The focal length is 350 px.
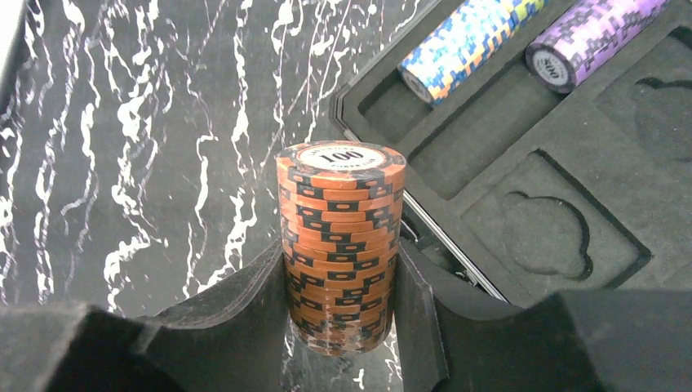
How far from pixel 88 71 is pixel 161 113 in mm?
106

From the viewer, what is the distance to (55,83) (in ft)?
1.239

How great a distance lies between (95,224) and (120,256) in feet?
0.146

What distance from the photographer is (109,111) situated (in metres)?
0.360

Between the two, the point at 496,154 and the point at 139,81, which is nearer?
the point at 496,154

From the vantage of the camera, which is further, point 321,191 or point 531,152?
point 531,152

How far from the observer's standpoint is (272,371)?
0.107 metres

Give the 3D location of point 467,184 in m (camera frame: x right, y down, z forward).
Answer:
(0.079, -0.010, 0.229)

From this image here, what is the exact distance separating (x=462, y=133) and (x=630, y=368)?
237 millimetres

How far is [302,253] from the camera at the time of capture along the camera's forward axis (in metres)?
0.107

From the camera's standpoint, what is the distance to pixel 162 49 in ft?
1.146

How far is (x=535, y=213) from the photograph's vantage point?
238 mm

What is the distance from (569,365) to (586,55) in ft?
0.744

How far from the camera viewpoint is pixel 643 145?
0.223m

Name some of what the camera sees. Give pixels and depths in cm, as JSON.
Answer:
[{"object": "open case", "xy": [530, 163], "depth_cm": 23.0}]

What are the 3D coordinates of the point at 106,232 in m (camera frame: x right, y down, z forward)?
(-0.242, 0.033, 0.354)

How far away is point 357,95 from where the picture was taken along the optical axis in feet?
0.821

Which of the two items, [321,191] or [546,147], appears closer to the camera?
[321,191]
